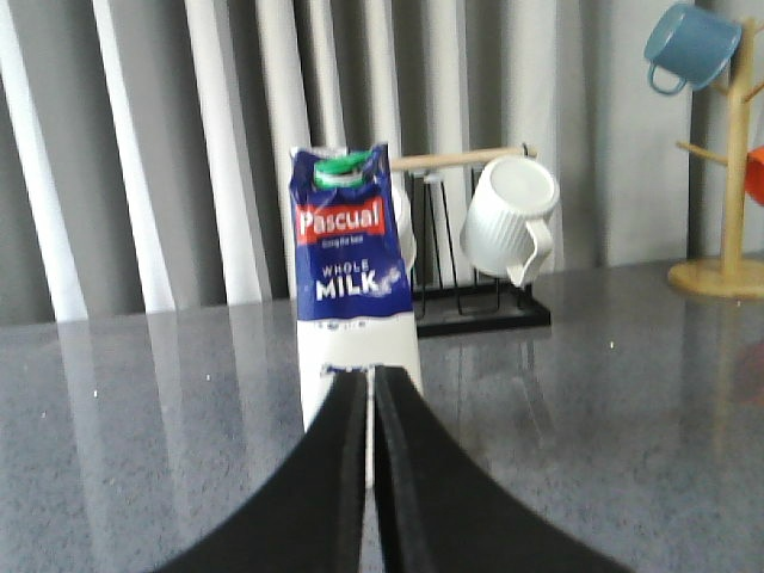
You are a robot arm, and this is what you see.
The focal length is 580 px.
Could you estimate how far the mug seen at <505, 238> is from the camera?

558 mm

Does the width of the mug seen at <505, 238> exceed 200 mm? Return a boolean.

false

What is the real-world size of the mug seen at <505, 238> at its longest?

119 mm

